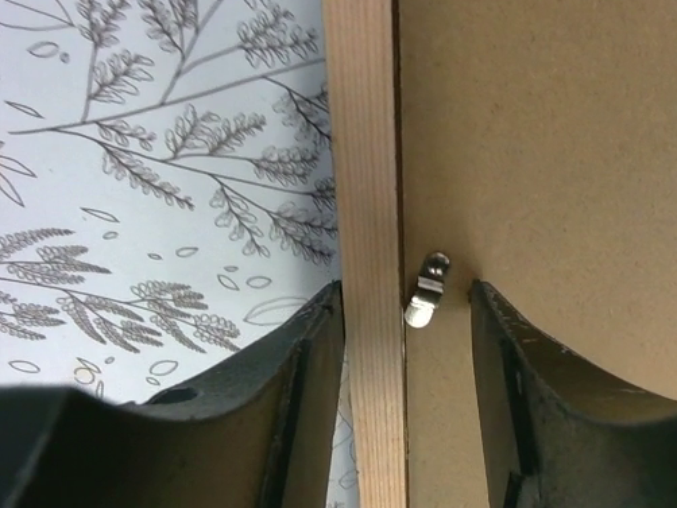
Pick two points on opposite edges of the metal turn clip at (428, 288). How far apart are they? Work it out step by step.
Actual size ≈ 2.3 cm
Edge pixels: (414, 326), (442, 253)
Size in the image = sqrt((442 - 414)^2 + (326 - 253)^2) = 78 px
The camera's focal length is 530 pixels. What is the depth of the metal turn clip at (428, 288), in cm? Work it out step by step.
Distance from the camera = focal length * actual size / size in the image = 530 * 2.3 / 78 = 15.6 cm
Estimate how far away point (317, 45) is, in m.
0.131
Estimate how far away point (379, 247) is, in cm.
13.5
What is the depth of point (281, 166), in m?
0.141
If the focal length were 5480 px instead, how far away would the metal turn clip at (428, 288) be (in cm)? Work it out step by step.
Distance from the camera = focal length * actual size / size in the image = 5480 * 2.3 / 78 = 161.6 cm
